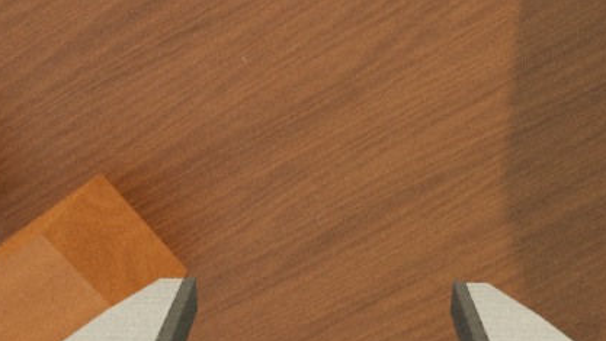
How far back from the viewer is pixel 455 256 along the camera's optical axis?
0.847 ft

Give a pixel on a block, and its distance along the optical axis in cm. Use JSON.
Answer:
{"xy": [53, 280], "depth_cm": 20.5}

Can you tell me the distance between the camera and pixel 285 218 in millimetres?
255

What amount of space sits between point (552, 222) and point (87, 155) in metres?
0.192

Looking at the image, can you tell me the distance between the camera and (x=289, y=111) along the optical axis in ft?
0.782

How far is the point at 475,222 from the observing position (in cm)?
25.2

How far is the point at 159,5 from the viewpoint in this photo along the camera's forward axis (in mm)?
226

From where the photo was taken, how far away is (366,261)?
0.855ft

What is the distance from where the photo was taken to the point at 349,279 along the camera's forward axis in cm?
26.4

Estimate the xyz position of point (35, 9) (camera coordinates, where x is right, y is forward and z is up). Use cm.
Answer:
(-9.8, 22.8, 5.9)

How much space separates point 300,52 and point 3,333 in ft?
0.467

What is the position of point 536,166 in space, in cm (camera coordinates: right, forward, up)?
(9.4, 24.3, 0.2)

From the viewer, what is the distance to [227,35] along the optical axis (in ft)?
0.751
